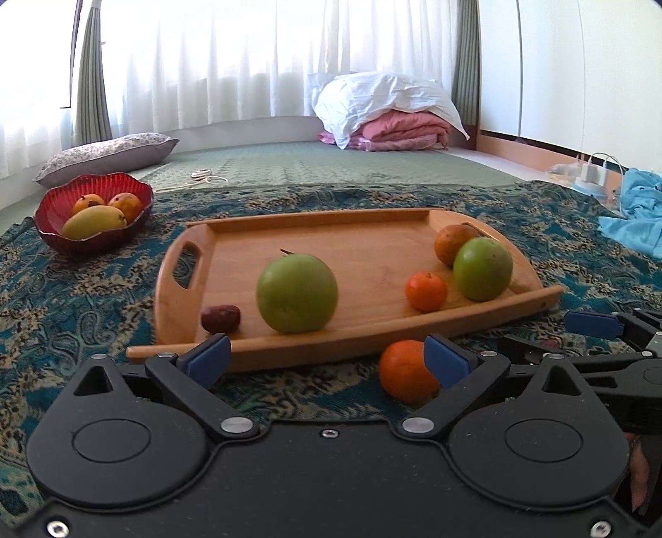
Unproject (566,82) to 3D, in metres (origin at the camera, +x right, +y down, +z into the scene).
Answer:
(1.022, -0.773, 0.865)

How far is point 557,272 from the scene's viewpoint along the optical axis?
320 millimetres

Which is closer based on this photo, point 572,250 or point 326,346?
point 326,346

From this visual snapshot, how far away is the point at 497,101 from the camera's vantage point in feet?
4.406

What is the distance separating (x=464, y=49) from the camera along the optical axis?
1.428m

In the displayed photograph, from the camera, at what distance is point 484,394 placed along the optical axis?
0.235 feet

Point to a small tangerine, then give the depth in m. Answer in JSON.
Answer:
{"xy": [426, 291], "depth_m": 0.241}

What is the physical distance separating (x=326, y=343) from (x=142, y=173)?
110.8cm

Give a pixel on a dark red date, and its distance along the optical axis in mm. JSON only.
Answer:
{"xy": [220, 319], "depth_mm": 212}

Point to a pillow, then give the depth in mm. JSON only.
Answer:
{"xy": [104, 155], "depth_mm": 956}

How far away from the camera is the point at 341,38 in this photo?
54.75 inches

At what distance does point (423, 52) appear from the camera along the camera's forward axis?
58.95 inches

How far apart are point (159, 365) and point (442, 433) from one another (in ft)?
0.271

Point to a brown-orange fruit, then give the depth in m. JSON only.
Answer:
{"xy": [449, 243], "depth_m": 0.297}

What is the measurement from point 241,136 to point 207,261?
57.26 inches

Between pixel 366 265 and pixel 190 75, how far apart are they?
160.6 centimetres

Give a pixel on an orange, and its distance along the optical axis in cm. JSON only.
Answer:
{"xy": [404, 373], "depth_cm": 16.7}

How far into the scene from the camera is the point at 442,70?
1558 millimetres

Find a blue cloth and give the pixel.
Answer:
(637, 215)

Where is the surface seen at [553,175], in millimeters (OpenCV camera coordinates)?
(907, -349, 978)

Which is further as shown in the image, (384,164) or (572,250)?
(384,164)

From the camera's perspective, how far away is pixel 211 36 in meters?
1.231

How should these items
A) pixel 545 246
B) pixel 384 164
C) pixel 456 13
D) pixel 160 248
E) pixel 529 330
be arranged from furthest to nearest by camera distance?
1. pixel 456 13
2. pixel 384 164
3. pixel 545 246
4. pixel 160 248
5. pixel 529 330
